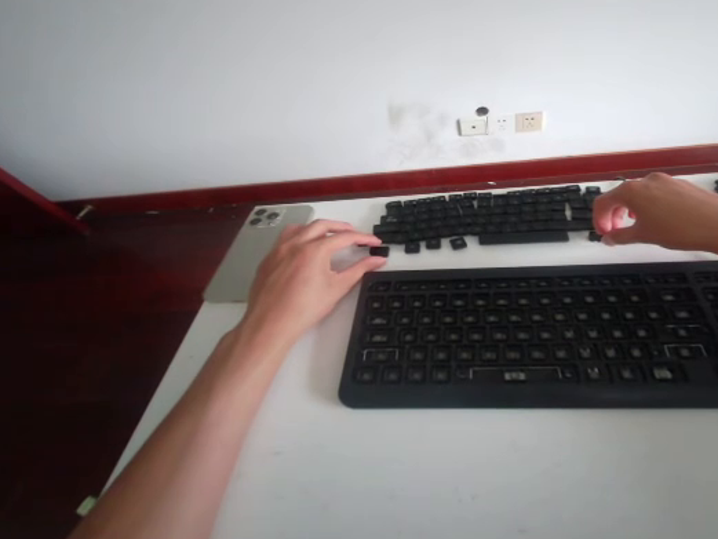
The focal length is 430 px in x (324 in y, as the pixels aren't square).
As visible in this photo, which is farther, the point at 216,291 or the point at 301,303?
the point at 216,291

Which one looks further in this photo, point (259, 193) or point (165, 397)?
point (259, 193)

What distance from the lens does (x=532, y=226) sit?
42.5 cm

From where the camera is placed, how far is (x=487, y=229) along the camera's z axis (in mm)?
441

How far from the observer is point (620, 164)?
1.279 metres

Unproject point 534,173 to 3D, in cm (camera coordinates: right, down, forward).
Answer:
(63.0, -44.0, 141.4)

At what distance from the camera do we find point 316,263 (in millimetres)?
400

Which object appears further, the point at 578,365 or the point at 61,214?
the point at 61,214

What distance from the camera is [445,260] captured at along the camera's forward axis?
17.14 inches

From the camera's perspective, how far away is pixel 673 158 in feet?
3.941

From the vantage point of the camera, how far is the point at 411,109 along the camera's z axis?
45.91 inches

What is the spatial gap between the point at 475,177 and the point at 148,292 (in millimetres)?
1476

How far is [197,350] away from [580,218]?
1.341ft

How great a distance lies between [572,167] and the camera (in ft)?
4.436

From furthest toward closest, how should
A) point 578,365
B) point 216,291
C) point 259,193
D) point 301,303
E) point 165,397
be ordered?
1. point 259,193
2. point 216,291
3. point 165,397
4. point 301,303
5. point 578,365

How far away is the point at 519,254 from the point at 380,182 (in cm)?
122.0

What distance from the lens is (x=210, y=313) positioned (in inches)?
19.17

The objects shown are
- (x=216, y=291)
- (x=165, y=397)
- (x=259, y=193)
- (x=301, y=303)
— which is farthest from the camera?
(x=259, y=193)

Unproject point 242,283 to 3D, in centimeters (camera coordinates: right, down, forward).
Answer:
(-11.6, 1.4, 49.7)

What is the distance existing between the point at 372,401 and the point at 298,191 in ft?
4.957

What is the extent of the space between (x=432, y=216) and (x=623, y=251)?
0.677 feet

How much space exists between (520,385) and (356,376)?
12.9 cm

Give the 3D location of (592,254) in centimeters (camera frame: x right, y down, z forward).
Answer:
(22.2, -1.3, 38.2)
